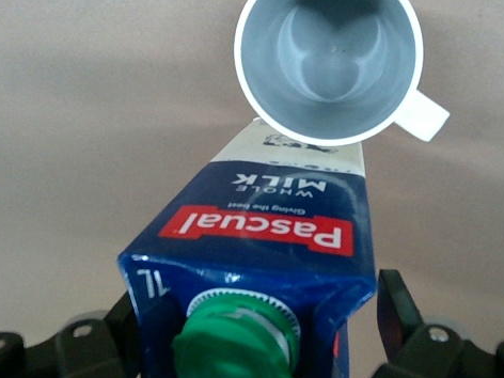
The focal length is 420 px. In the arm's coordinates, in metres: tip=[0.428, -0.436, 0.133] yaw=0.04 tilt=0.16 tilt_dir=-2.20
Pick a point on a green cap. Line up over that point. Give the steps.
Green cap: at (235, 344)
Going straight down, the gripper lands at: (304, 185)
Gap right in the picture ≈ 0.002 m
Gap up in the picture ≈ 0.026 m (measured parallel to the ground, though from here the point appears below the landing spot)
Picture right, in the arm's axes = (cos(yaw), sin(yaw)) = (cos(0.04), sin(0.04)) = (0.999, 0.040)
Picture up, in the arm's axes = (-sin(yaw), cos(yaw)) = (-0.040, 0.999)
Move = gap right * picture right + gap up * picture up = 0.002 * (0.999, 0.040) + 0.026 * (-0.040, 0.999) = (0.001, 0.026) m
Goal = tip + move = (0.428, -0.436) + (0.001, 0.026) = (0.429, -0.410) m
Distance to move = sqrt(0.001^2 + 0.026^2) = 0.026 m
Lined up before moving (within 0.02 m)? 0.026 >= 0.02, so no
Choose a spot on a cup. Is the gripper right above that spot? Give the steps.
Cup: at (330, 47)
Going straight down, the gripper lands at: (304, 185)
Gap right in the picture ≈ 0.020 m
Gap up in the picture ≈ 0.096 m
Picture right, in the arm's axes = (cos(yaw), sin(yaw)) = (cos(0.04), sin(0.04)) = (0.999, 0.040)
Picture up, in the arm's axes = (-sin(yaw), cos(yaw)) = (-0.040, 0.999)
Move = gap right * picture right + gap up * picture up = 0.020 * (0.999, 0.040) + 0.096 * (-0.040, 0.999) = (0.016, 0.097) m
Goal = tip + move = (0.428, -0.436) + (0.016, 0.097) = (0.444, -0.339) m
Distance to move = sqrt(0.016^2 + 0.097^2) = 0.098 m
Lined up (within 0.02 m)? 0.098 >= 0.02, so no
